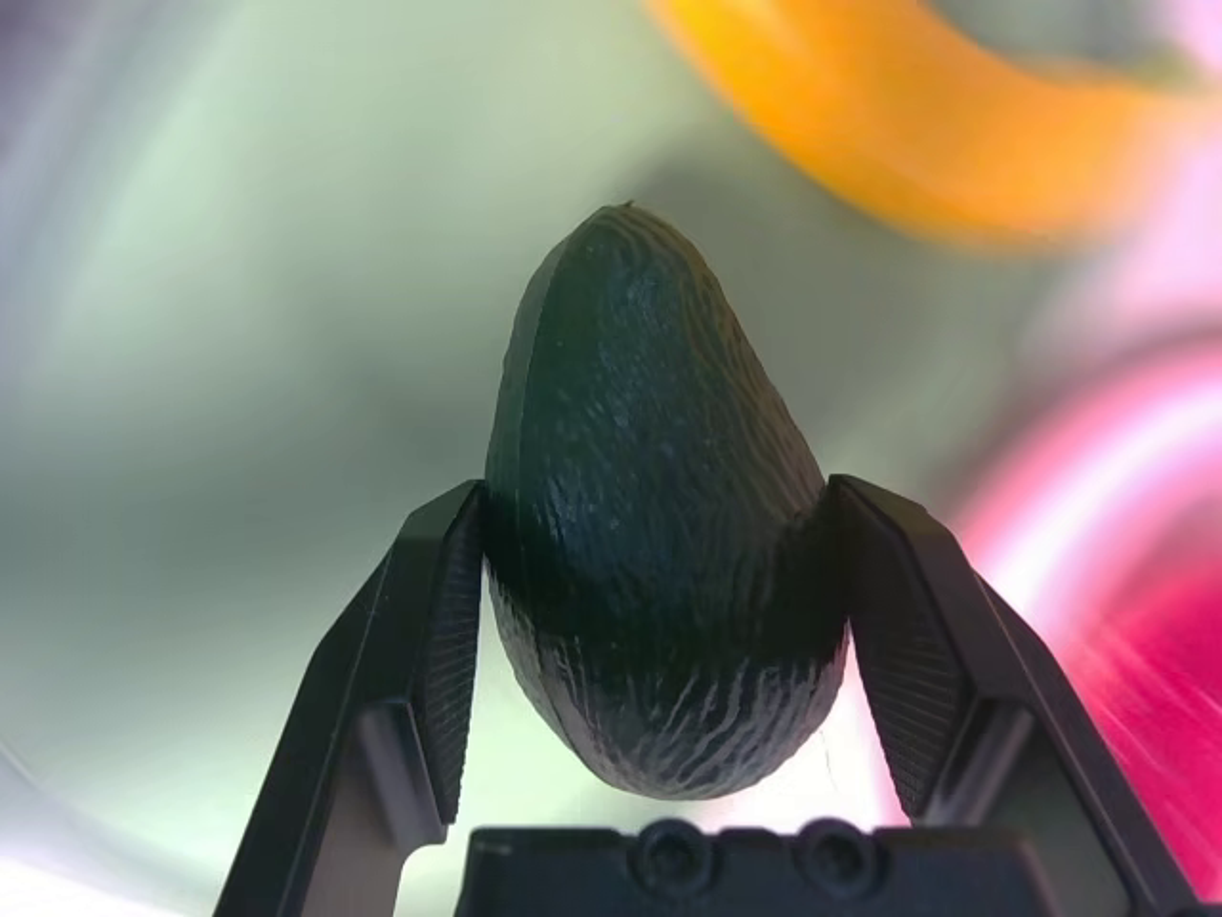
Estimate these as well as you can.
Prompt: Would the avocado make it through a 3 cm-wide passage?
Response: No.

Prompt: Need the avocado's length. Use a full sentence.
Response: Measured end to end, the avocado is approximately 10.3 cm.

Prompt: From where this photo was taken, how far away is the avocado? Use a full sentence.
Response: The avocado is at a depth of 11.3 cm.

